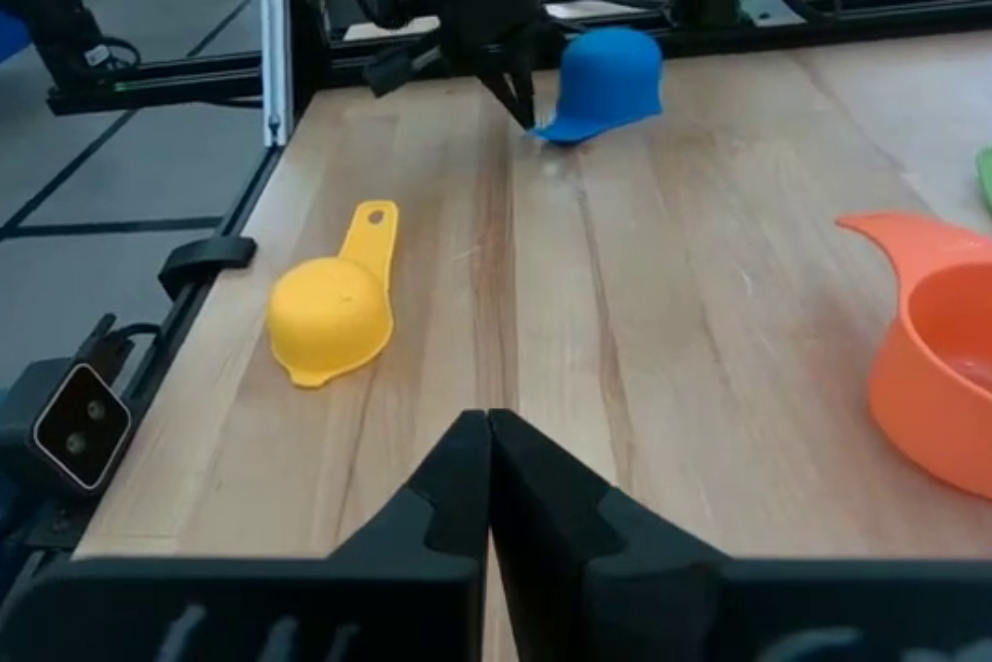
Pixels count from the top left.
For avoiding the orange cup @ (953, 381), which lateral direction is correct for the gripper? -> Left.
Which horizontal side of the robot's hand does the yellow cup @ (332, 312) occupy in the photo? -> Left.
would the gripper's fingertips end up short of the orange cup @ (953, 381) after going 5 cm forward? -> Yes.
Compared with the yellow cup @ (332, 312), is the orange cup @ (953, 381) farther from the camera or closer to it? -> Closer.
